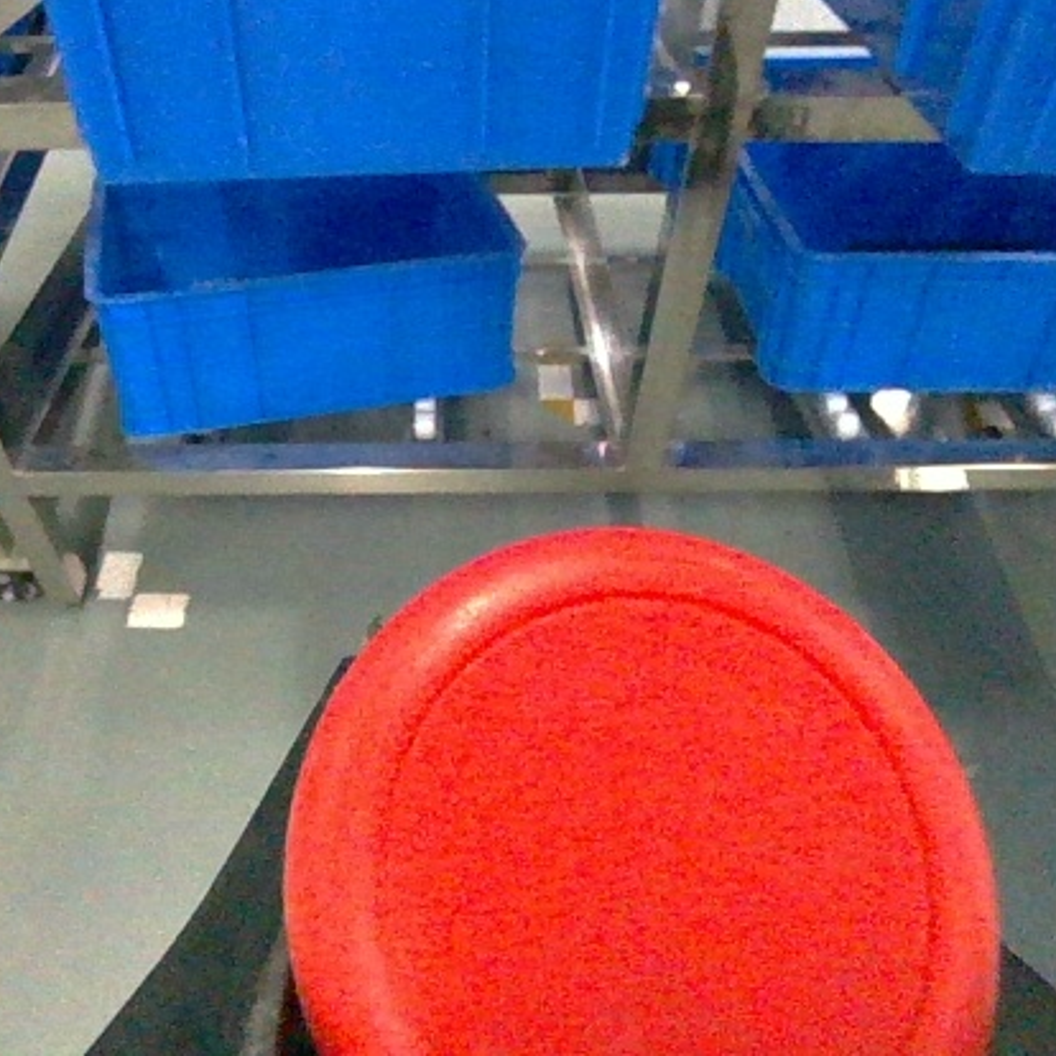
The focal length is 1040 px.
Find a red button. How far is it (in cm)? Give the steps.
Pixel: (641, 814)
Edges: (297, 792), (970, 792)
Apparent size = 970 - 297 = 673 px
Real size ≈ 4.2 cm
Distance from the camera = focal length · real size / apparent size = 1040 · 4.2 / 673 = 6.5 cm
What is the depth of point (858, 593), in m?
1.265
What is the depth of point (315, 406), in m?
1.079
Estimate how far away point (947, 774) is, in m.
0.065
